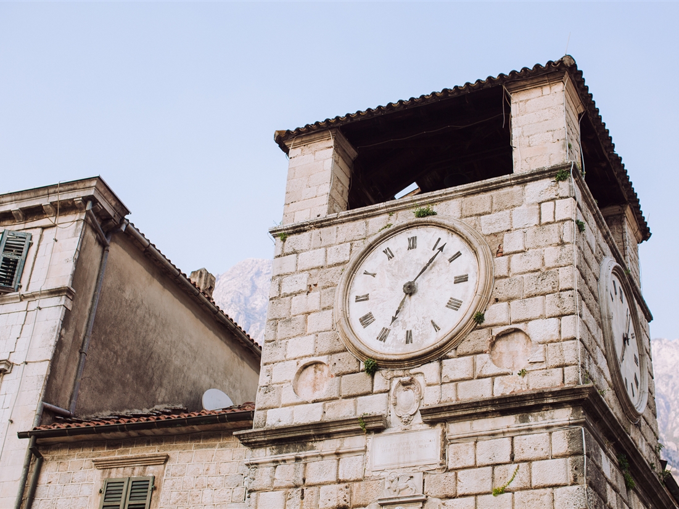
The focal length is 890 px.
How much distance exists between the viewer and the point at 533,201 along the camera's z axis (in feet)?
29.5

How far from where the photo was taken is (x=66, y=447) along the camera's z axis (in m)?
11.8

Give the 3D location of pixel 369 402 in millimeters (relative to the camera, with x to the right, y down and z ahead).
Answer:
(286, 1424, 8567)

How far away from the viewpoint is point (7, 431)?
12.3 meters

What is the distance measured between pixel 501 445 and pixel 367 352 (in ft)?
5.69

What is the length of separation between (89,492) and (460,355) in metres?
5.54

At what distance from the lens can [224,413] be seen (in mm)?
10738

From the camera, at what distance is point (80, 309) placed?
1343 centimetres

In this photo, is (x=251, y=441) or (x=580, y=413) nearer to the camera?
(x=580, y=413)

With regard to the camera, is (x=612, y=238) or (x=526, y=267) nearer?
(x=526, y=267)

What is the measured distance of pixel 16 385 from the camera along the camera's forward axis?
1273cm

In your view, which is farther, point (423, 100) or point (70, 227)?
point (70, 227)

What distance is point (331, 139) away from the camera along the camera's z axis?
35.8 ft

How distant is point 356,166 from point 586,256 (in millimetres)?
3797

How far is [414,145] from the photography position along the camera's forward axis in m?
11.4

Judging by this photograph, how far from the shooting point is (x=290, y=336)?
9.50m

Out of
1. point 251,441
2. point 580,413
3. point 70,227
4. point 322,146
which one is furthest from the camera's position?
point 70,227

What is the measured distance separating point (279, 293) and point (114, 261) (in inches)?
212

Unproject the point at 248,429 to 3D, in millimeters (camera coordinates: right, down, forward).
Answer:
(-1058, 2035, 10334)

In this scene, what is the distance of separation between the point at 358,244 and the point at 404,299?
3.17 feet

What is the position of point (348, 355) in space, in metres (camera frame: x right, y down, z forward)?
(0.09, 1.02, 9.01)

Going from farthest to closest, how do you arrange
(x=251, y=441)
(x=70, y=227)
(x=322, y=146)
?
(x=70, y=227), (x=322, y=146), (x=251, y=441)

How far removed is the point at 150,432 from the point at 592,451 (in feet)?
19.3
